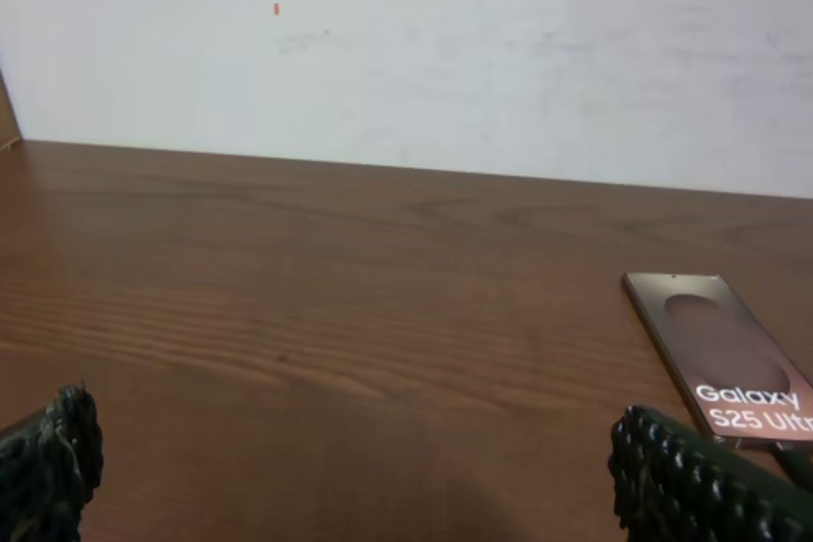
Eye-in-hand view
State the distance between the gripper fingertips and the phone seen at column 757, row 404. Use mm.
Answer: 318 mm.
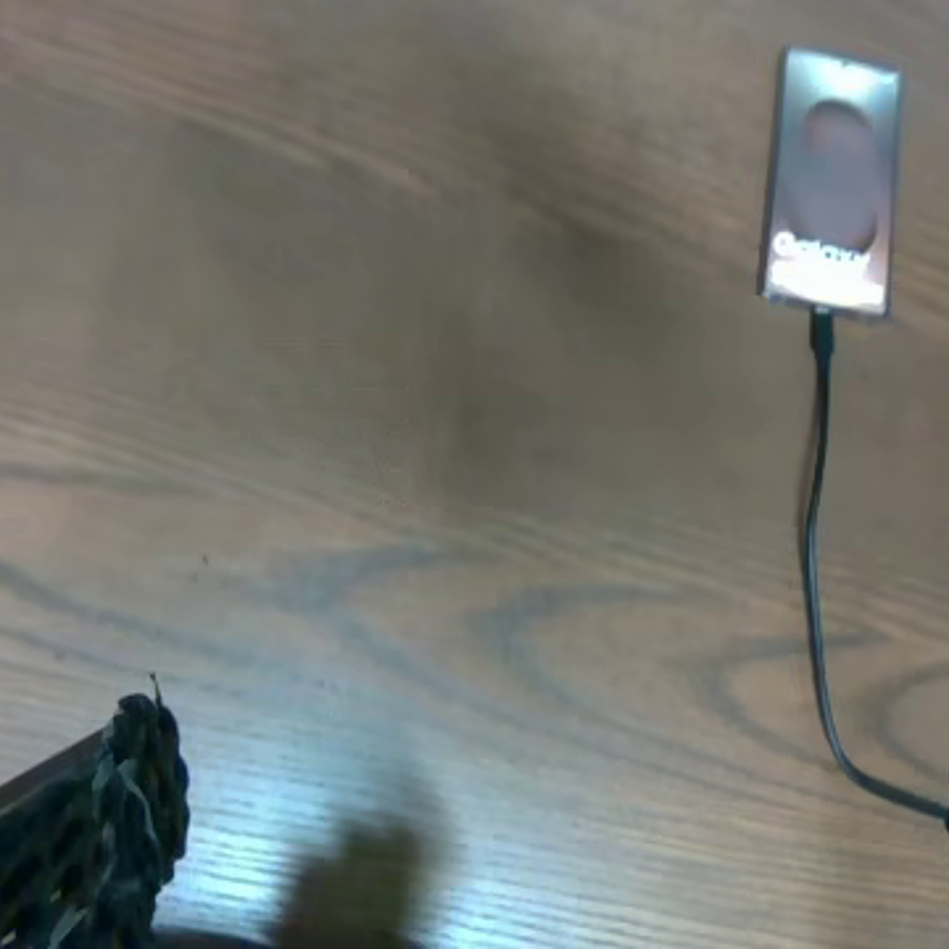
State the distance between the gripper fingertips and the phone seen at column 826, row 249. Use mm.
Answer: 449 mm.
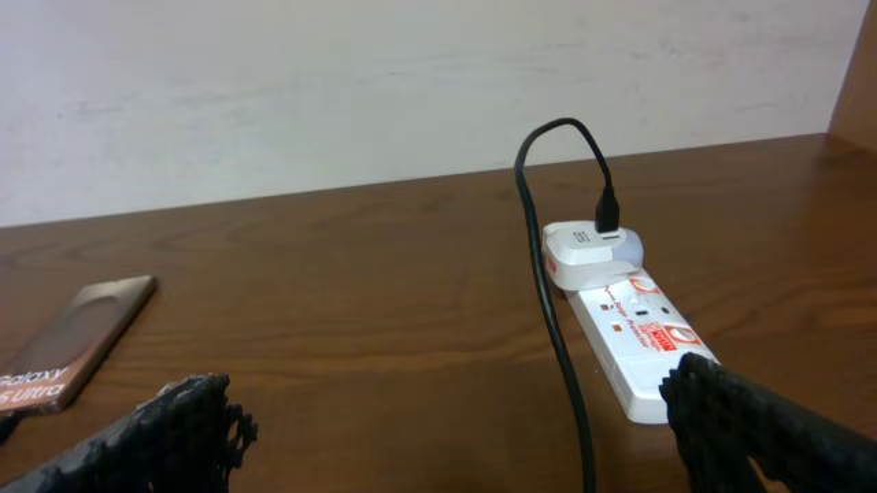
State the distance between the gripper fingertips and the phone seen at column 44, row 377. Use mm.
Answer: 396 mm.
